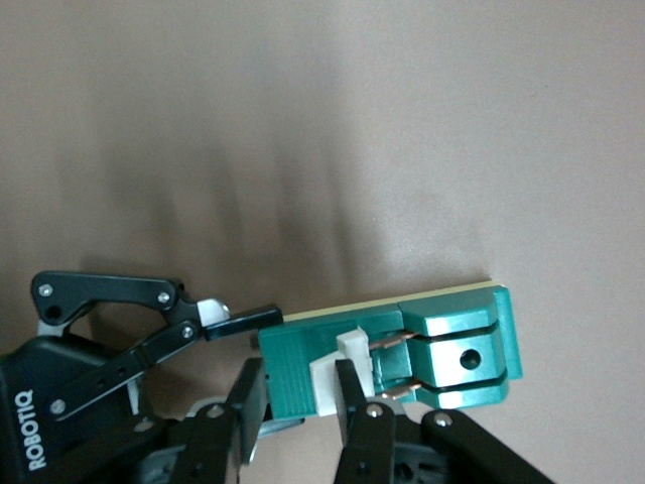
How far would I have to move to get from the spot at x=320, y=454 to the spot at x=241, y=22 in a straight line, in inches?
9
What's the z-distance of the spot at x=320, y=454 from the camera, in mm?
212
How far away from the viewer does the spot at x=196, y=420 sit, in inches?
4
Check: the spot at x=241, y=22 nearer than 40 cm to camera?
Yep
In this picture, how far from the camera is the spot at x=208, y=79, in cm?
20
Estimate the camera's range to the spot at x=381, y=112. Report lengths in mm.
201
